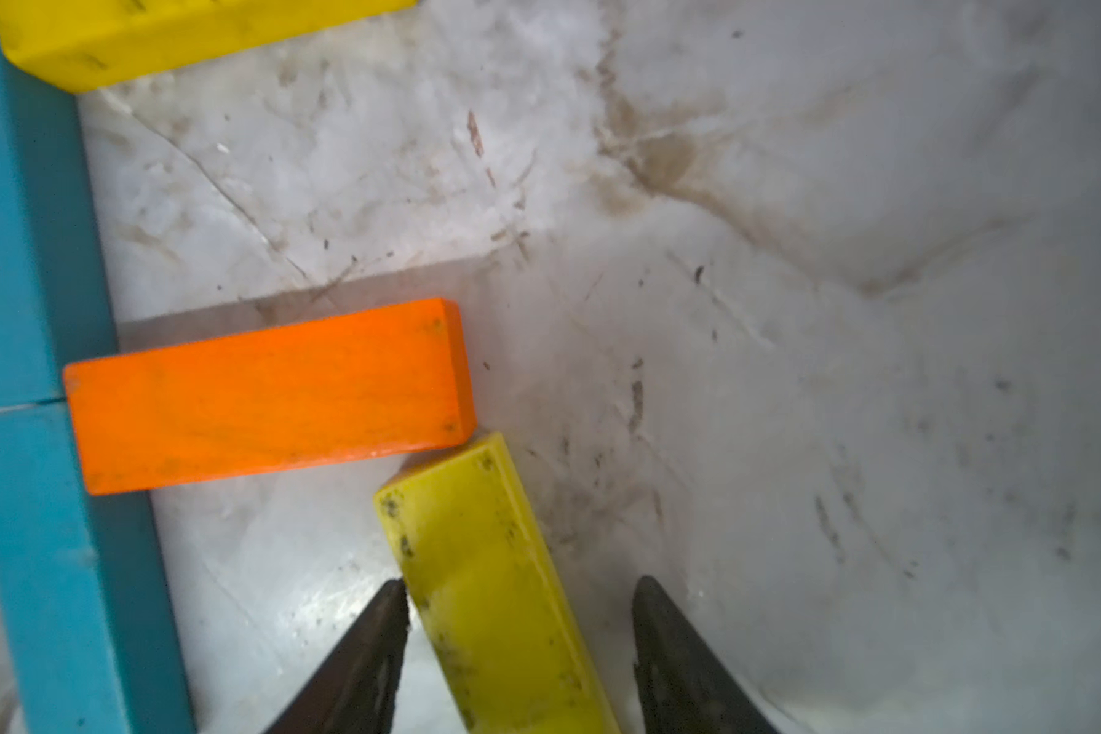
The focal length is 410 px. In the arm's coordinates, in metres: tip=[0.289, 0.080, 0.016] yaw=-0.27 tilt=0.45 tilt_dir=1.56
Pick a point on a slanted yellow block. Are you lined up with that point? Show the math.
Slanted yellow block: pixel (488, 576)
Going straight down, the gripper lands at: (524, 602)
Error right in the picture ≈ -0.006 m
Error up in the picture ≈ 0.010 m
Picture right, in the arm's axes = (cos(yaw), sin(yaw)) = (cos(-0.27), sin(-0.27)) = (0.964, -0.267)
Picture up, in the arm's axes = (-sin(yaw), cos(yaw)) = (0.267, 0.964)
Move = error right × picture right + error up × picture up = -0.006 × (0.964, -0.267) + 0.010 × (0.267, 0.964) = (-0.003, 0.011) m
Goal = tip + move = (0.289, 0.080) + (-0.003, 0.011) = (0.286, 0.091) m
Length of the move = √((-0.003)² + 0.011²) = 0.011 m
Lined up (within 0.02 m)? 0.011 < 0.02, so yes
